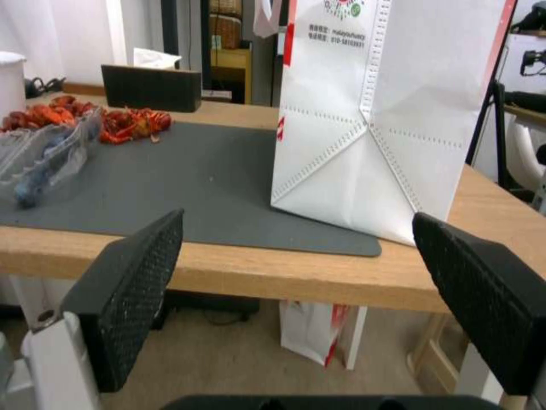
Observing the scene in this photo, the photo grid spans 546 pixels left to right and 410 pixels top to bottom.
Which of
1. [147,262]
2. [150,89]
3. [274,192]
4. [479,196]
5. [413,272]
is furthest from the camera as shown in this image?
[150,89]

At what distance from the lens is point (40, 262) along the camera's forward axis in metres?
0.27

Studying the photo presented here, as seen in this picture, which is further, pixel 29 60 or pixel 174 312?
pixel 174 312

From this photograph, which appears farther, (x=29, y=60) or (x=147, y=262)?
(x=29, y=60)

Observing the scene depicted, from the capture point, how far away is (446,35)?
25.5 cm

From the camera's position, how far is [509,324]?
0.07 m

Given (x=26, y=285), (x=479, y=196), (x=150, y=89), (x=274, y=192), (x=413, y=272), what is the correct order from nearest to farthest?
(x=413, y=272), (x=274, y=192), (x=479, y=196), (x=150, y=89), (x=26, y=285)

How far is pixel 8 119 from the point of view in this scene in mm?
488

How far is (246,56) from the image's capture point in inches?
92.40

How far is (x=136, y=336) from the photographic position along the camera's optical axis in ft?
0.26

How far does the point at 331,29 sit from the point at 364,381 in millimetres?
1073

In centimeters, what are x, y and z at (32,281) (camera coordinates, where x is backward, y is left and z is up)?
(-106.7, 94.2, -21.3)

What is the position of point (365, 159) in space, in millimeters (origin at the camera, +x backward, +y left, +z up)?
(-310, -104, 41)

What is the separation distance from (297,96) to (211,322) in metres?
1.09

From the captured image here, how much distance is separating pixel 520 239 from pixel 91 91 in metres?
1.02

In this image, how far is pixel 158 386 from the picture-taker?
3.296 feet

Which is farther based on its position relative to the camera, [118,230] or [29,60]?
[29,60]

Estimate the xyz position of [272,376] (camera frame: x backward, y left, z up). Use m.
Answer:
(-1.067, 0.003, -0.490)

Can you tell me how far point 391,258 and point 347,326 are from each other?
0.86 m

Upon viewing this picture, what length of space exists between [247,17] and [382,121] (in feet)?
8.53

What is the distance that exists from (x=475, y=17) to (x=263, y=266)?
0.26 m

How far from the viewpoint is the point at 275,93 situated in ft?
9.19

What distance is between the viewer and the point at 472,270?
0.08 metres
